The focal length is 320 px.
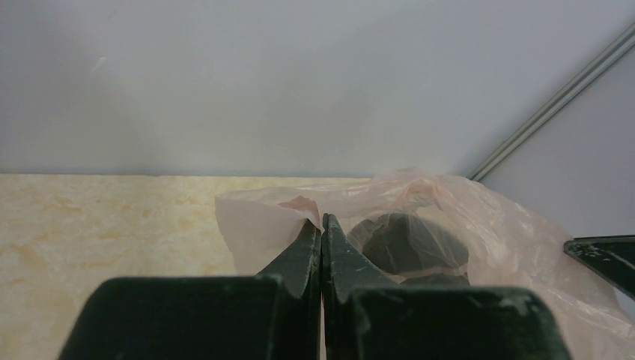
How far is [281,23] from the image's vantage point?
482 mm

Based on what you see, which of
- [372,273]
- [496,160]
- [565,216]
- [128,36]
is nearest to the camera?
[372,273]

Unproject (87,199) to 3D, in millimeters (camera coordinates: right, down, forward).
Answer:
(-429, 35, 584)

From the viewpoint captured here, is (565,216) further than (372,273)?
Yes

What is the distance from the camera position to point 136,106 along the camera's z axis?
1.746 feet

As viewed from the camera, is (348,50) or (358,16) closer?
(358,16)

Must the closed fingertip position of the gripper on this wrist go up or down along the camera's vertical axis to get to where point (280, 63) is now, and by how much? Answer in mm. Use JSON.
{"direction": "up", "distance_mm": 212}

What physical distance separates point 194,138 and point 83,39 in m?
0.230

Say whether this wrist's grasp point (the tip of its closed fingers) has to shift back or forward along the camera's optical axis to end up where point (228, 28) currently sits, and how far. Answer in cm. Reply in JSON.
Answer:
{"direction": "forward", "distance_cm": 31.8}

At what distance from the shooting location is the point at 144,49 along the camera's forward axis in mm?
461

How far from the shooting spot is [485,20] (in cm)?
56.4

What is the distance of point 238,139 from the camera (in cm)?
64.9

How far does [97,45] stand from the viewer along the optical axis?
1.453 ft

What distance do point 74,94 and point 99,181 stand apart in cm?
18.8

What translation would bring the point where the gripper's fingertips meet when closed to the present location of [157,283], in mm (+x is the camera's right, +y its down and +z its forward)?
(-17, -9, -116)

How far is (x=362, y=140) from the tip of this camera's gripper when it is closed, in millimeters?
617

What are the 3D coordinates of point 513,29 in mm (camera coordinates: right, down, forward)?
(354, -279, 595)

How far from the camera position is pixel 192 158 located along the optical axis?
0.658m

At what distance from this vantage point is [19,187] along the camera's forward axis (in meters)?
0.557

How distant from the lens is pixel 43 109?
19.56 inches

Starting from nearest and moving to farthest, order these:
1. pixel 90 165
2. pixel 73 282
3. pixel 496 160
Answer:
pixel 73 282 → pixel 90 165 → pixel 496 160

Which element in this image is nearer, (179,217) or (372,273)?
(372,273)

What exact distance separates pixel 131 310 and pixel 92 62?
559 millimetres

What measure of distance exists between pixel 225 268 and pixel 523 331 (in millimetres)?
615

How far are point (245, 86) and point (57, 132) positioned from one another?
321 millimetres

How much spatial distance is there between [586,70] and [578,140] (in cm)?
15.7

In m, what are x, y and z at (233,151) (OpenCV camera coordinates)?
(-0.186, -0.059, 0.671)
